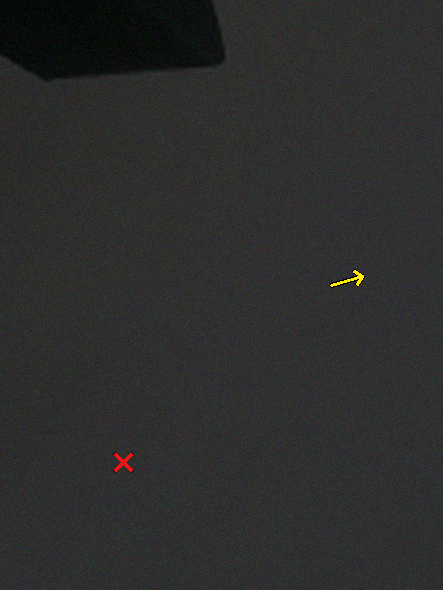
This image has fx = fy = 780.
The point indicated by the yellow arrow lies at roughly 0.301 m from the camera.
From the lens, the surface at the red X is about 0.226 m away.
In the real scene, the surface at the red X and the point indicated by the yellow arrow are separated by 0.125 m, point to point.
